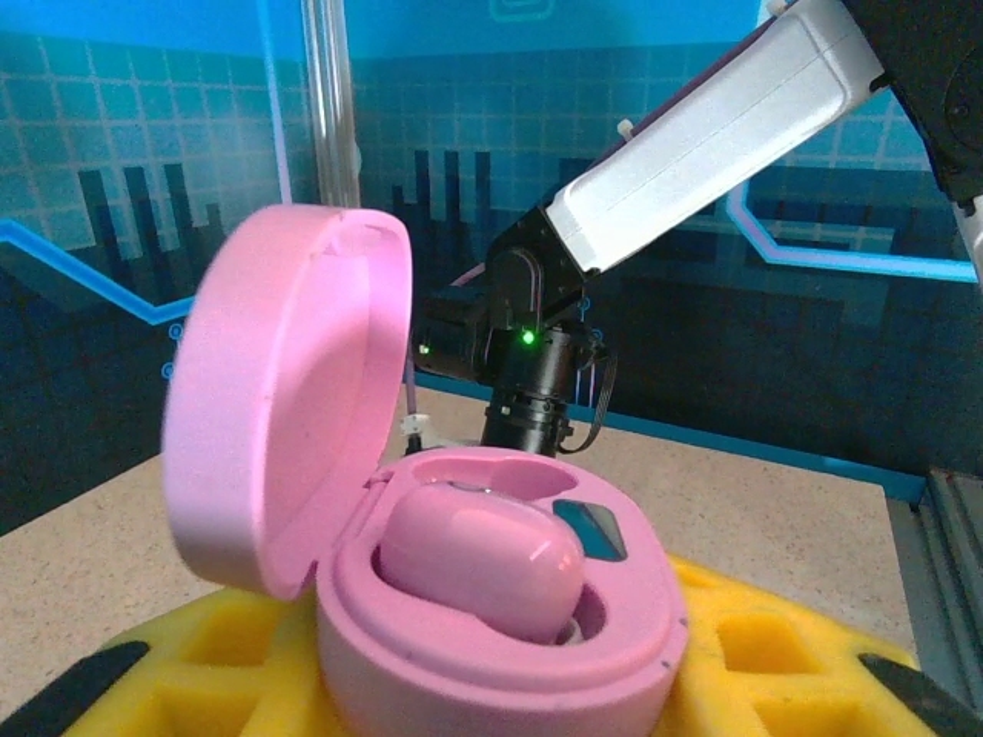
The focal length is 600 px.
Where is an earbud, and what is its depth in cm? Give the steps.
Position in the image: (489, 556)
Endpoints: (391, 516), (579, 595)
Apparent size = √((579 - 391)² + (595 - 516)²) = 204 px
Physical size ≈ 2.0 cm
Depth = focal length · physical size / apparent size = 600 · 2.0 / 204 = 5.9 cm
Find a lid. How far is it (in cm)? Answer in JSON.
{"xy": [304, 272], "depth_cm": 4.7}
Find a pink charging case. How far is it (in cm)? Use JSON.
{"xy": [397, 679], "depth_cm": 4.9}
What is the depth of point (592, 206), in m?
0.36
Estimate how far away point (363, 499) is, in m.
0.08
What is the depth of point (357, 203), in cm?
81.2
